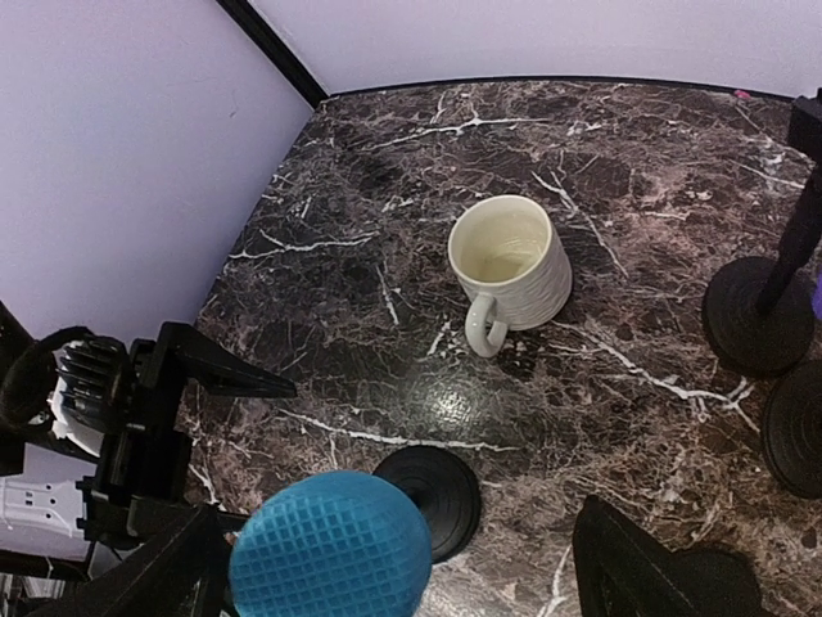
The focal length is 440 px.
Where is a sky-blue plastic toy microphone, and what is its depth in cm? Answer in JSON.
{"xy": [347, 543], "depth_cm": 7.8}
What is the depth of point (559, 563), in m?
0.30
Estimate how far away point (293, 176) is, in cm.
69.2
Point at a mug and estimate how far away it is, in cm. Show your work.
Position in the image: (506, 253)
Opposite edges: (495, 196), (524, 328)
Size in the image = sqrt((524 - 495)^2 + (328 - 196)^2) = 135 px
True size ≈ 11.9 cm
Depth = focal length * true size / size in the image = 440 * 11.9 / 135 = 38.8 cm
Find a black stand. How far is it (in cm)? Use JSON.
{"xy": [438, 481], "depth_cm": 36.4}
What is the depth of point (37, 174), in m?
0.44
